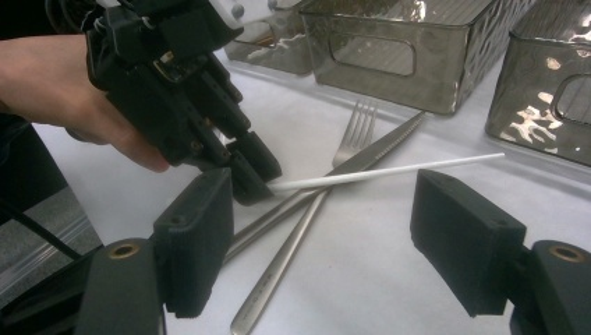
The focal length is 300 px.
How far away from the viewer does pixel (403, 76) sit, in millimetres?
250
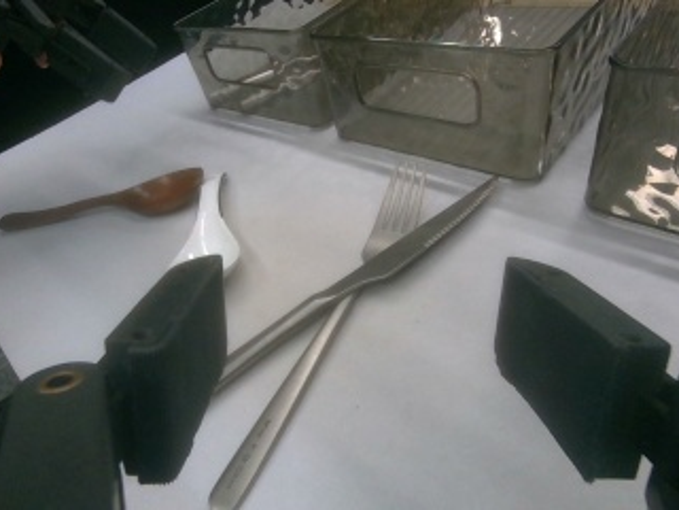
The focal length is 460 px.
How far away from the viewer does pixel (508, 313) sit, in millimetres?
94
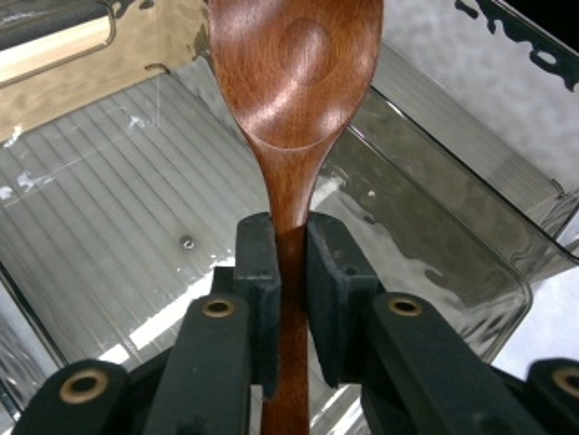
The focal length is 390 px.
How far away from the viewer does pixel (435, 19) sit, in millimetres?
313
